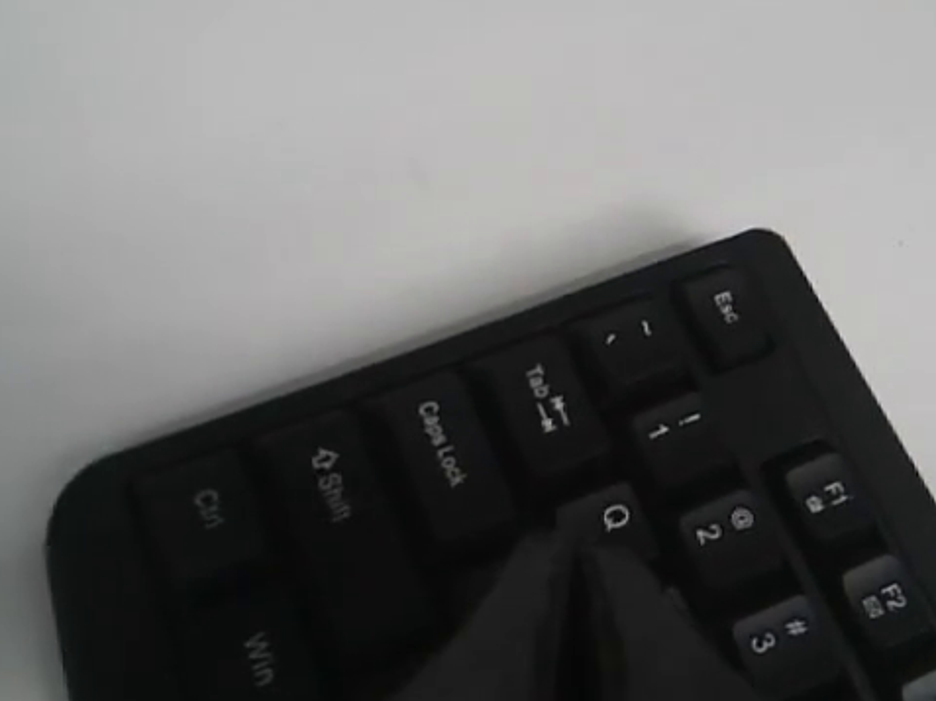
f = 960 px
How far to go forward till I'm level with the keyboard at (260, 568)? Approx. 3.1 cm.
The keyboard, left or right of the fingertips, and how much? 4.8 cm left, approximately.
